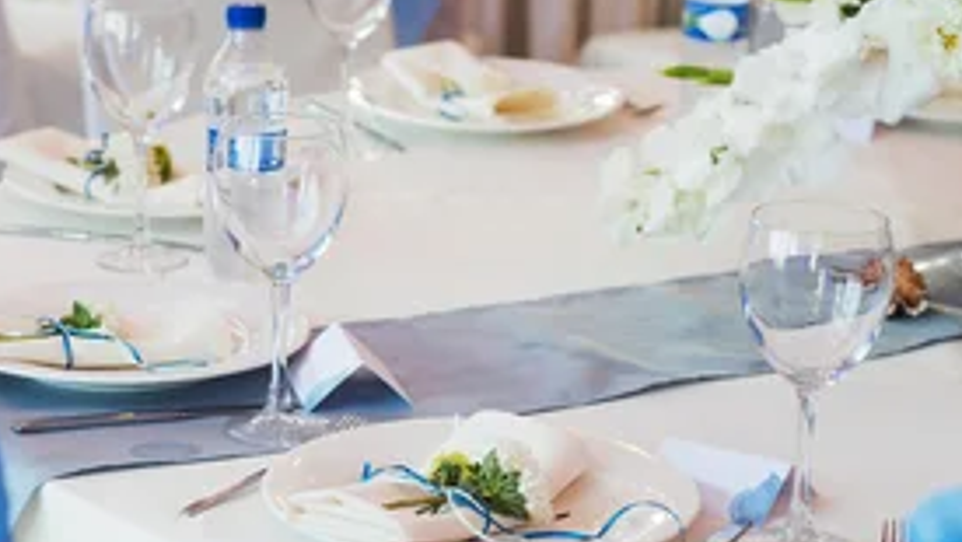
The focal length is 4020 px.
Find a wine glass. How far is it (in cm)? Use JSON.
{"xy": [813, 340], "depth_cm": 245.3}
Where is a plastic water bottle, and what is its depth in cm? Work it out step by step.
Location: (243, 110)
Edge pixels: (225, 277), (253, 1)
Span in pixels = sqrt((253 - 225)^2 + (277 - 1)^2) = 277 px
Physical span ≈ 20.9 cm
Distance from the camera = focal length * physical span / span in pixels = 4020 * 20.9 / 277 = 303.3 cm
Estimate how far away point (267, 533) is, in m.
2.49
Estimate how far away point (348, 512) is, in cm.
245.4
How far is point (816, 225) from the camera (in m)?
2.45
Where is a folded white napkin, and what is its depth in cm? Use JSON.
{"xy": [92, 344], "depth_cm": 270.1}
